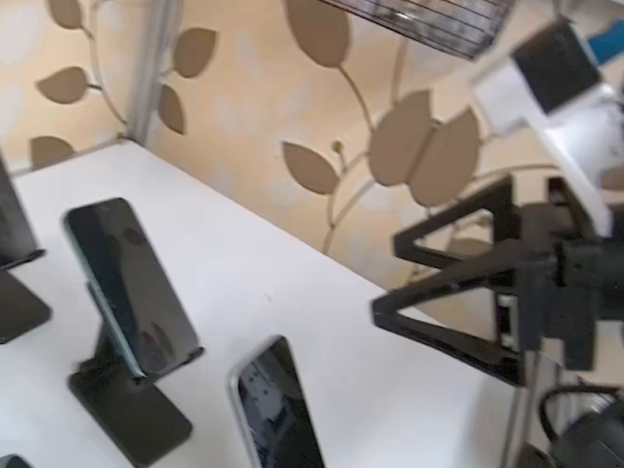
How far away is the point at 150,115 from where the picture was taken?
965 mm

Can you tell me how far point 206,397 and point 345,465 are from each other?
15.1 cm

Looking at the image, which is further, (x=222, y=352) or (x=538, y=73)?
(x=222, y=352)

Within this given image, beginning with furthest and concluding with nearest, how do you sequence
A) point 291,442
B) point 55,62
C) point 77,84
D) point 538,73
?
1. point 77,84
2. point 55,62
3. point 291,442
4. point 538,73

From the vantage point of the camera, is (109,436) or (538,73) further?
(109,436)

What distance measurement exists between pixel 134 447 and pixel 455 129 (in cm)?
59.1

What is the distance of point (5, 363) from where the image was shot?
446 mm

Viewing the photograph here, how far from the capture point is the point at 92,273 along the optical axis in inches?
15.64

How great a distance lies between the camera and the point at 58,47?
2.408 feet

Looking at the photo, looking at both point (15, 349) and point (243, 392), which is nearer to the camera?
point (243, 392)

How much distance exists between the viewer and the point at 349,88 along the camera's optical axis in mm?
841

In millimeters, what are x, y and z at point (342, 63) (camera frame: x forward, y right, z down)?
(834, 33, -227)

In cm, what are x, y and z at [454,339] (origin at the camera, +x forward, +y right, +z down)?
(29.4, 7.0, 5.3)

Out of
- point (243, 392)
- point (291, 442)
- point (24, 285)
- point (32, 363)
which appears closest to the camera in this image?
point (243, 392)

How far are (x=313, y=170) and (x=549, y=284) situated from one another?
2.136 ft

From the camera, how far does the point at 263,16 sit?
2.807 ft

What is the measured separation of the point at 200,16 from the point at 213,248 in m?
0.381

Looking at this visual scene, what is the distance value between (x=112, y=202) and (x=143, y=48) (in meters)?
0.547

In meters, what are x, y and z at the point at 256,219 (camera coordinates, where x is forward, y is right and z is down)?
(0.858, -0.096, -0.019)

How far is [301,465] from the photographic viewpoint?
37.7 cm

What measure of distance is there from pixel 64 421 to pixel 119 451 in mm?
57

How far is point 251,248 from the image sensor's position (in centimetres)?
78.3

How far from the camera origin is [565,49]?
27.4cm
